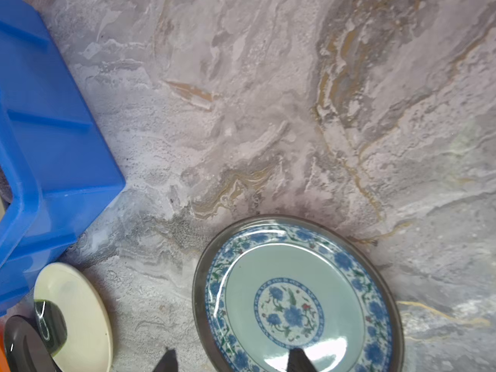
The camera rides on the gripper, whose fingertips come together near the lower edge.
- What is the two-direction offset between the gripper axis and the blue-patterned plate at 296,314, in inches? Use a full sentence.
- The in-plane displacement from the gripper axis to the blue-patterned plate at 296,314 amounts to 2.0 inches right and 2.5 inches down.
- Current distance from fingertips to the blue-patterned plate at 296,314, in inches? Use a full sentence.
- The gap from the gripper tips to the blue-patterned plate at 296,314 is around 4.6 inches.
